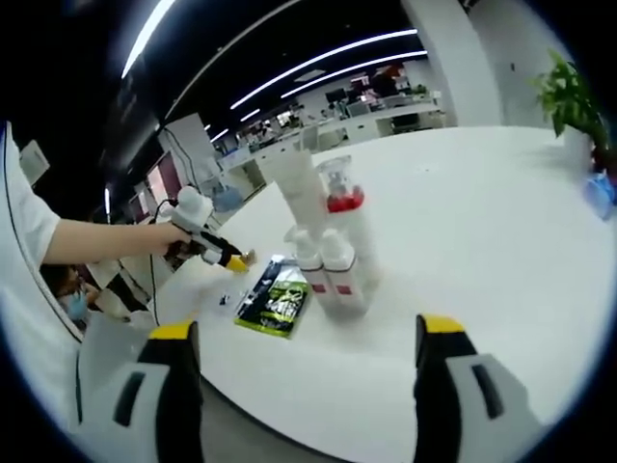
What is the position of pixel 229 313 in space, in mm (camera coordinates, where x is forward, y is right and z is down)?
(316, -134, 144)

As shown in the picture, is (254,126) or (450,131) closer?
(450,131)

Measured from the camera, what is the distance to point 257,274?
0.381m

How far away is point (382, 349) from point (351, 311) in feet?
0.208

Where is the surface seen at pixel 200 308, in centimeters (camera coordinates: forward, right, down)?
(35.6, -22.1, 16.0)

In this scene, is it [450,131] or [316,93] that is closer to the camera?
[450,131]

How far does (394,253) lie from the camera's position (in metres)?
0.285

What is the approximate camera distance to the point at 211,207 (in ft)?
1.179

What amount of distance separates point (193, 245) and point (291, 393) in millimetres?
299

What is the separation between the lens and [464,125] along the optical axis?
5.369ft

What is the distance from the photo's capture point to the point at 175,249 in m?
0.334

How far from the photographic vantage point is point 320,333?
0.736 feet

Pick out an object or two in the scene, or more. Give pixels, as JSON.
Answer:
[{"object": "clear-capped red-collared bottle", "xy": [344, 206]}]

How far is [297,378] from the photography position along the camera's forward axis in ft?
0.593

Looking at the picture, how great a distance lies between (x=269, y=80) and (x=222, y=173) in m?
2.652

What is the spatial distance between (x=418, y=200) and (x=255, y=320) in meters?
0.378

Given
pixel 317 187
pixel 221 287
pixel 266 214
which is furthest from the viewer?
pixel 266 214

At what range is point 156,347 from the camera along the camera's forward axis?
2.51 inches
